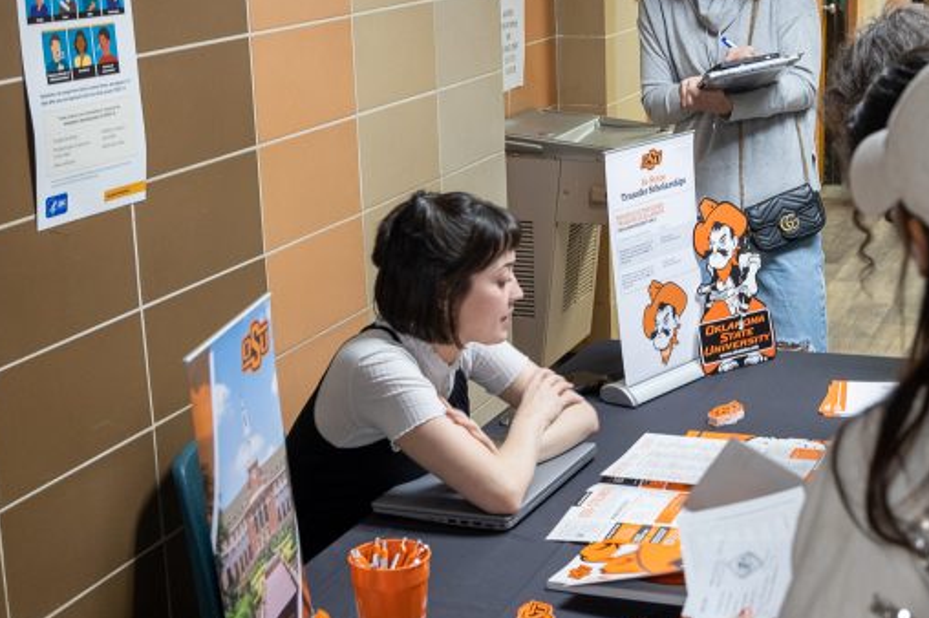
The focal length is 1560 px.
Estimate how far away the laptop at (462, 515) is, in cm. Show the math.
Edge pixels: (372, 507), (590, 462)
True size: about 34.0 cm
Apparent size = sqrt((590 - 372)^2 + (507 - 462)^2) = 223 px
Distance = focal length * true size / apparent size = 1560 * 34.0 / 223 = 237.8 cm
